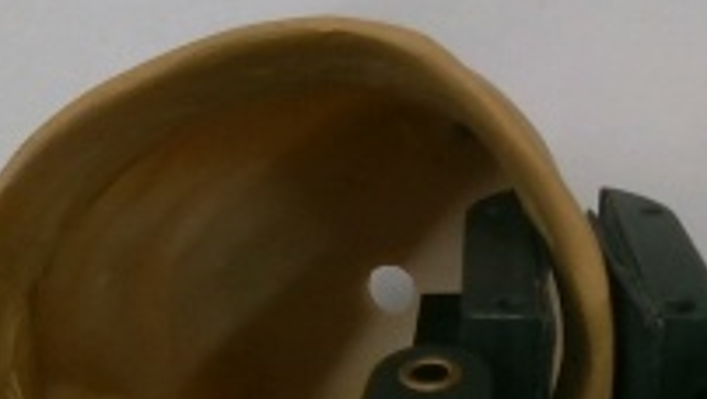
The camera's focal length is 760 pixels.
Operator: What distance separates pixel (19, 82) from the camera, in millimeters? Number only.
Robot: 270
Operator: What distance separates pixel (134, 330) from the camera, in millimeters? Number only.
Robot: 144
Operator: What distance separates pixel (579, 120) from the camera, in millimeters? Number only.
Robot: 209
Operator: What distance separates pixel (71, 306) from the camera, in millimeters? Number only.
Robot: 137
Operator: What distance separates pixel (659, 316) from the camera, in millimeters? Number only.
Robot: 72
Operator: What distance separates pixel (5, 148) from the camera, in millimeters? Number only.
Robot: 260
